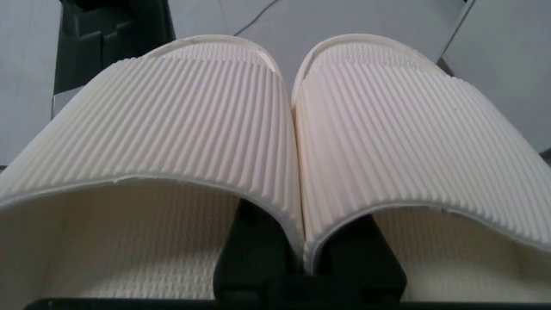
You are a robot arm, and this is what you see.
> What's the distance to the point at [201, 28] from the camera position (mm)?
~951 mm
